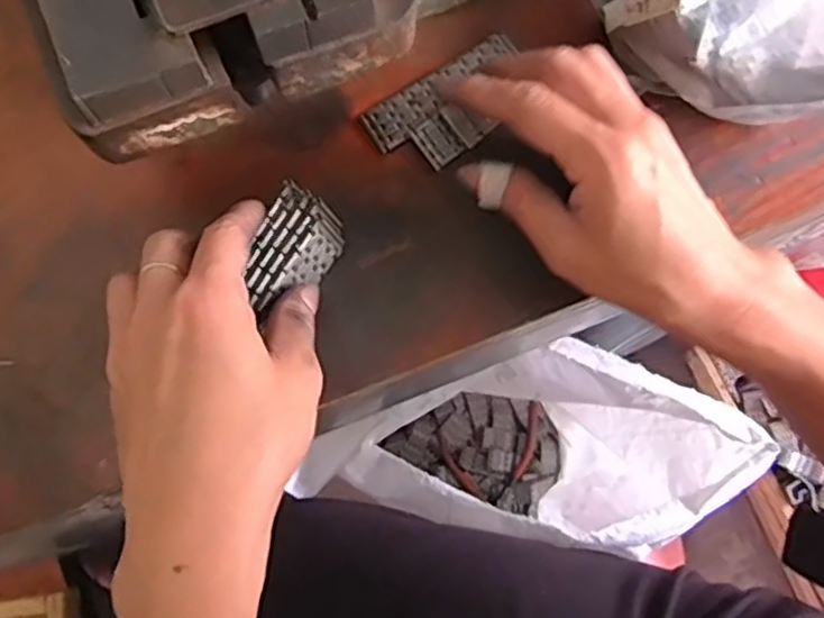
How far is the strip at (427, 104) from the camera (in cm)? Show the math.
Opposite edges: (368, 136), (516, 47)
Real span ≈ 7.8 cm
Apparent span = √((516 − 368)² + (136 − 47)²) = 173 px
Focal length ≈ 750 px
Distance = focal length × real span ÷ apparent span = 750 × 7.8 ÷ 173 = 33.8 cm
